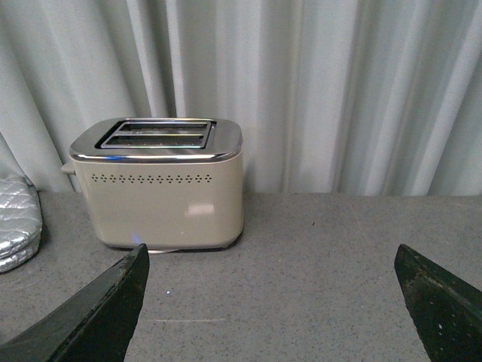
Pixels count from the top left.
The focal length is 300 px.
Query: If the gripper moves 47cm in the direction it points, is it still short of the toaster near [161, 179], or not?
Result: no
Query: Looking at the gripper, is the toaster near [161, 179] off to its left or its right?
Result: left
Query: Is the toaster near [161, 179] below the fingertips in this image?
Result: no
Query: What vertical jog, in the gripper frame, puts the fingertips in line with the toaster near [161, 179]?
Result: down by 13.1cm
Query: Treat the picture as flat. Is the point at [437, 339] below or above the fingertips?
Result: below
